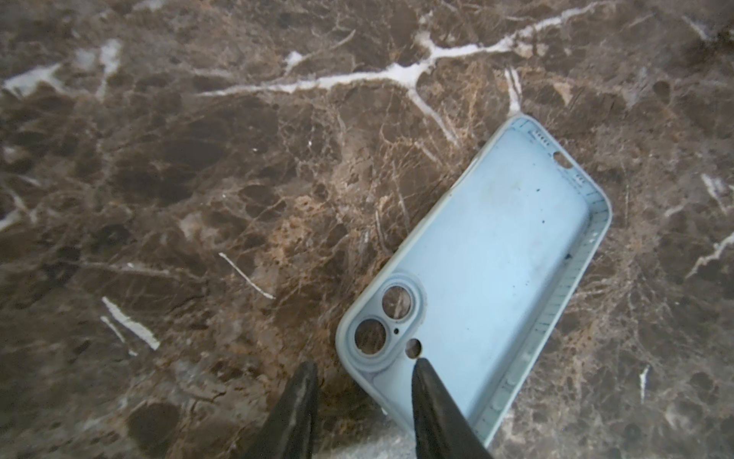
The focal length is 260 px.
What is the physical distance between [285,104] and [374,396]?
0.127 m

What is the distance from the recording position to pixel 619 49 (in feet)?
0.579

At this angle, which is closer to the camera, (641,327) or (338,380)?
(338,380)

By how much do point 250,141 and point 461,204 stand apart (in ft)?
0.339

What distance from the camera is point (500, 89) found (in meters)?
0.150

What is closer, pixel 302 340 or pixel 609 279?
pixel 302 340

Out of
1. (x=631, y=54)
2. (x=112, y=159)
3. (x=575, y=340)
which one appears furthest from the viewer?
(x=631, y=54)

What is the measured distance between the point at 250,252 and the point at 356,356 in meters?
0.060

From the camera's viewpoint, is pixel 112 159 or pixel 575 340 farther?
pixel 575 340

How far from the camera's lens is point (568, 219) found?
139 millimetres

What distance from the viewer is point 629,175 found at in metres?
0.157

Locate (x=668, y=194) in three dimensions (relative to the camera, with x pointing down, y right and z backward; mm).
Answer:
(-20, 191, -160)

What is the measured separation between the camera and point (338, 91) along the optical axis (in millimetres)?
129

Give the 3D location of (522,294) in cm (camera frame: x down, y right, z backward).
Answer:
(3.0, 7.8, -12.5)

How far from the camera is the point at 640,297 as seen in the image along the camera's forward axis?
0.465ft

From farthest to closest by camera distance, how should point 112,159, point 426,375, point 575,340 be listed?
point 575,340 → point 112,159 → point 426,375

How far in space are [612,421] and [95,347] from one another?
0.736 ft

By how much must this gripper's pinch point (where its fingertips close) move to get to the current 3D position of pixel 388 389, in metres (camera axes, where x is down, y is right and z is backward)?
(0.012, 0.011, -0.013)

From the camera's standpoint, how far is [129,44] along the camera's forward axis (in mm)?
113

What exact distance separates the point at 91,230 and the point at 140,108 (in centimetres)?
5.1

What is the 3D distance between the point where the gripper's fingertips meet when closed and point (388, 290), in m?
0.035

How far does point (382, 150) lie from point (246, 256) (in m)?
0.077

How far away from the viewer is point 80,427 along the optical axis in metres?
0.087

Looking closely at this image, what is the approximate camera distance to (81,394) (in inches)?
3.48

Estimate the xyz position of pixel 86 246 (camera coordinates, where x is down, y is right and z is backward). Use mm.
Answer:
(6, -104, -97)

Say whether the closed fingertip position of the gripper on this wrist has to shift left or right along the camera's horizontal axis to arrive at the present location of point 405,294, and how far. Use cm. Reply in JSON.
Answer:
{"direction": "right", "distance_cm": 2.0}

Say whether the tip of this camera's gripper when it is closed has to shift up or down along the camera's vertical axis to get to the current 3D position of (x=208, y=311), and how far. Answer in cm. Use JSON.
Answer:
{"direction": "up", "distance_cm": 2.1}
